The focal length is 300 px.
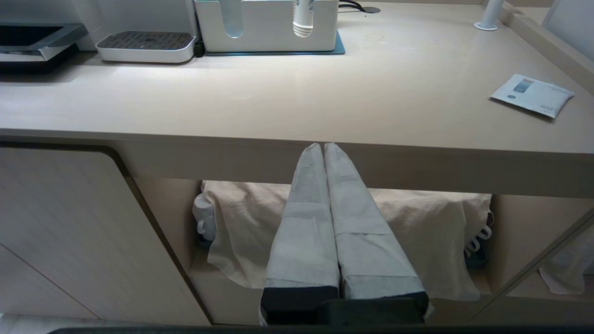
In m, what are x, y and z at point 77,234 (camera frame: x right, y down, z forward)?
(-0.488, 0.143, 0.671)

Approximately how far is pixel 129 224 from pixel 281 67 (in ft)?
1.462

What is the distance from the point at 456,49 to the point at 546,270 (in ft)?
2.124

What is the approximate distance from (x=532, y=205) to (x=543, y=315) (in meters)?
0.432

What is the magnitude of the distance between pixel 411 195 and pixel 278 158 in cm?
43.0

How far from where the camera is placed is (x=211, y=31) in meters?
0.610

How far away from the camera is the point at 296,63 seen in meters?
0.615

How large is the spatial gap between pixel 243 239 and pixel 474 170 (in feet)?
1.860

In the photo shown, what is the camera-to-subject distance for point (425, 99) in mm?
520

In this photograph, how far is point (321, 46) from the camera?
639 millimetres

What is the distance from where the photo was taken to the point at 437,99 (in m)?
0.520

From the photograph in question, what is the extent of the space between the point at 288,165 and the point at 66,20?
55.3 centimetres

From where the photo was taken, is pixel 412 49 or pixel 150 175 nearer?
pixel 150 175

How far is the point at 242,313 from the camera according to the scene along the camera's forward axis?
98.2 centimetres

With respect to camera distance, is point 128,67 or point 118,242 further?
point 118,242

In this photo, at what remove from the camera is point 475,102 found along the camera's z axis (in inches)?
20.27

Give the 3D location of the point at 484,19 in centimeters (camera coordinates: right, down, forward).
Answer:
(47.3, -38.0, 75.5)

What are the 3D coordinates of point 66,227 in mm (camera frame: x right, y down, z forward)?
(-494, 122, 649)

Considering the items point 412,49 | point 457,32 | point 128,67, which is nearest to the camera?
point 128,67

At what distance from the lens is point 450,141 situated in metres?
0.439

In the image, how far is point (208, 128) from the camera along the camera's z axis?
0.458 m

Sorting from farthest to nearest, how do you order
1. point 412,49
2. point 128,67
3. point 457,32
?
point 457,32 → point 412,49 → point 128,67

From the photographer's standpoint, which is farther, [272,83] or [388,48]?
[388,48]
